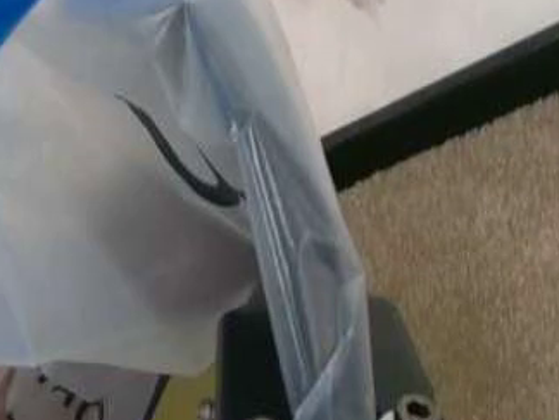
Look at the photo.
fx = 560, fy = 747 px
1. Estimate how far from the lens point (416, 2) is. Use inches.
17.3 in or so.
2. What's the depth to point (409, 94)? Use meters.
It's 0.488 m away.
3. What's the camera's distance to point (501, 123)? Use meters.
Around 0.496 m.
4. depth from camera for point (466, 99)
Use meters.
Estimated at 0.487 m.
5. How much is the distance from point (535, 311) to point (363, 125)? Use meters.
I'd say 0.177 m.
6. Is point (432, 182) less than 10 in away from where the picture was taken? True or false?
false
